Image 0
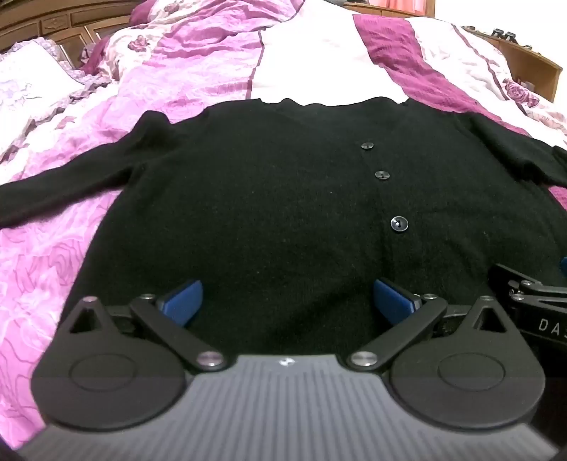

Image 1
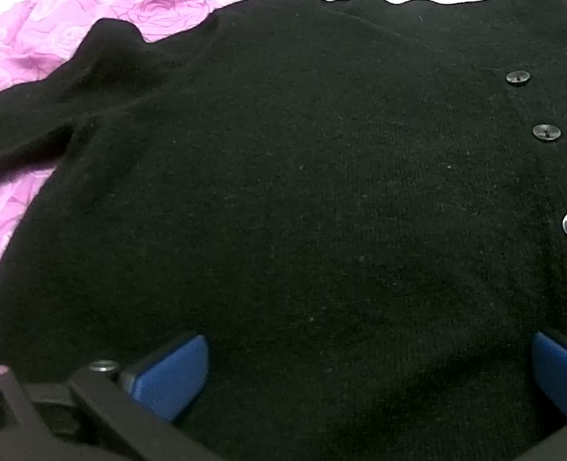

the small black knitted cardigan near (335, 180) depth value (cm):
18.9
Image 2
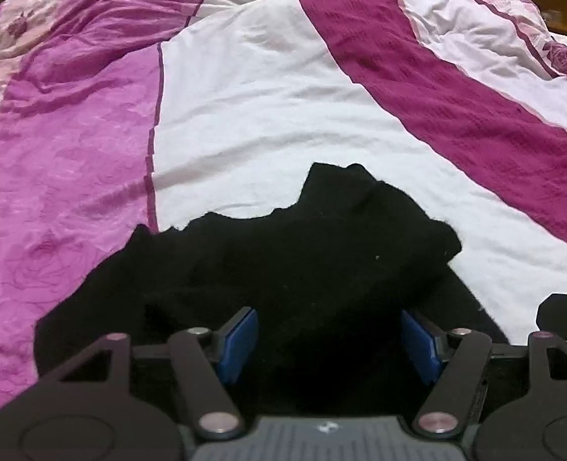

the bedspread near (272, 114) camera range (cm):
47.4
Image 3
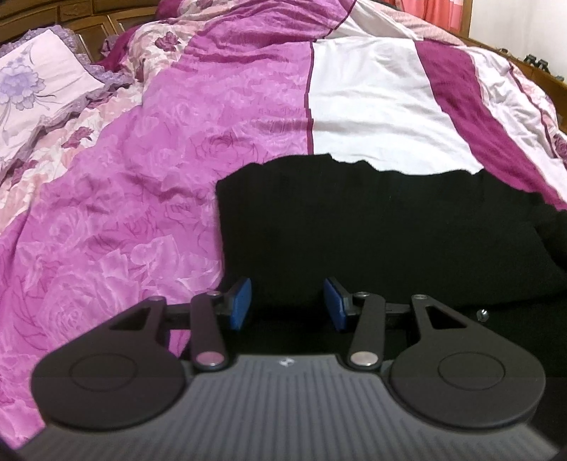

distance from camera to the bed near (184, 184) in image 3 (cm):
26.9
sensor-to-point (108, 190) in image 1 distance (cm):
20.4
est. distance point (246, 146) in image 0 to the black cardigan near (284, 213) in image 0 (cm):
10.7
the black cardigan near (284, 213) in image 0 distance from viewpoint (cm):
17.9
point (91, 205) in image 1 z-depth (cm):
19.7
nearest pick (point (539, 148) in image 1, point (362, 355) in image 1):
point (362, 355) in image 1
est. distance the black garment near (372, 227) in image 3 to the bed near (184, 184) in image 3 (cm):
19.7
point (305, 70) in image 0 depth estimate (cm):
51.0
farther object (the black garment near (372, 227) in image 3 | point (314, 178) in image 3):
point (314, 178) in image 3
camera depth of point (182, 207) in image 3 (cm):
25.3
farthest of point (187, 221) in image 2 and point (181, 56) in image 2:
point (181, 56) in image 2
